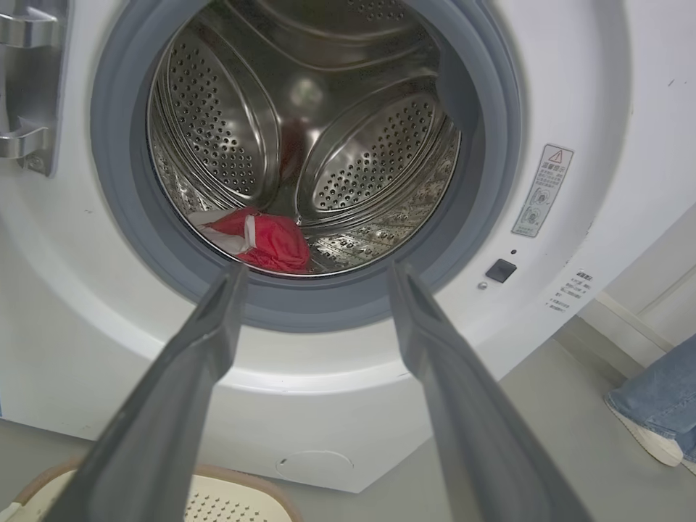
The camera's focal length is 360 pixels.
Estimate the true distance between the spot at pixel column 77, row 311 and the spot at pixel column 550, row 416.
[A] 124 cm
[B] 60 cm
A
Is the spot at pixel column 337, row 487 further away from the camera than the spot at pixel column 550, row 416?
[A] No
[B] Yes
A
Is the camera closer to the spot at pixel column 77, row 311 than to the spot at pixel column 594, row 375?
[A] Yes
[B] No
A
